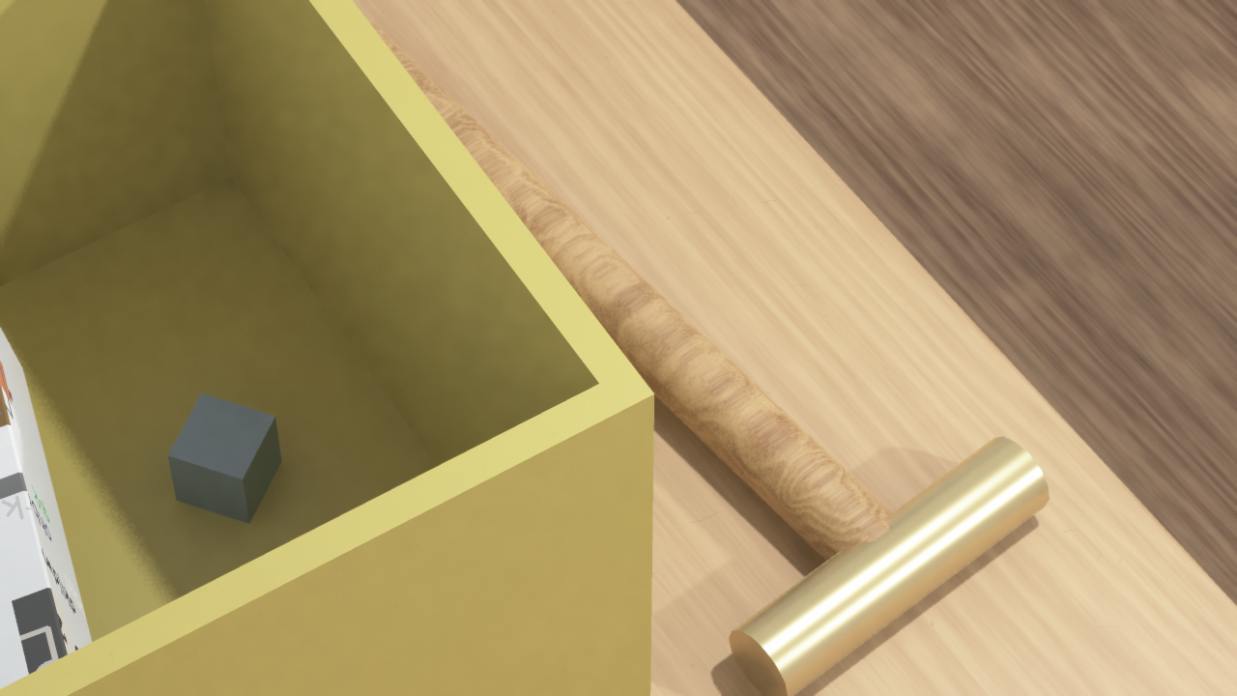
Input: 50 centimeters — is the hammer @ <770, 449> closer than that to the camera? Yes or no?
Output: No
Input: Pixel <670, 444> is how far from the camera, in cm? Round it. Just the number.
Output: 114
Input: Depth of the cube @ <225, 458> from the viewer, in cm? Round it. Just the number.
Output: 110
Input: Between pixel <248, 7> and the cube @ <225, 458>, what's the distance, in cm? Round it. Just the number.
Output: 14
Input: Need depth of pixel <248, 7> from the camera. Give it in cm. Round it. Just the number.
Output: 109
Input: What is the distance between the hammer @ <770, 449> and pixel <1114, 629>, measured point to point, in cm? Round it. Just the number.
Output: 12
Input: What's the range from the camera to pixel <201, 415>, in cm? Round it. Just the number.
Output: 111
